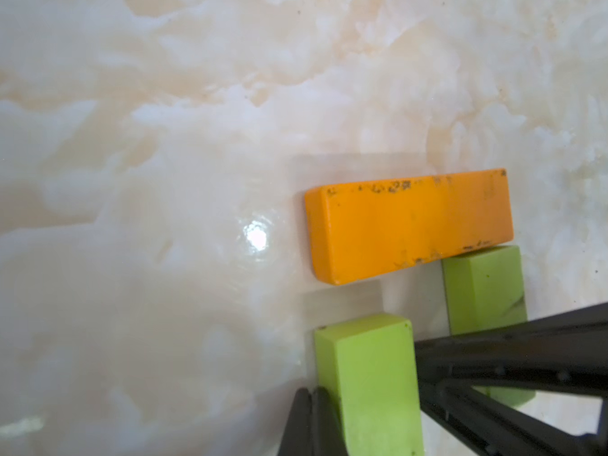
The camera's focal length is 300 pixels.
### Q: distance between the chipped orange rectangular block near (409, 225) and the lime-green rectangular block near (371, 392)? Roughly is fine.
5 centimetres

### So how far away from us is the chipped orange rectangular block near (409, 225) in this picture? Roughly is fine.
10 centimetres

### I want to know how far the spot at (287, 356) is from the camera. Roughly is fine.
10 centimetres

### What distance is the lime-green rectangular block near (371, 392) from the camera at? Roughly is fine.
9 centimetres

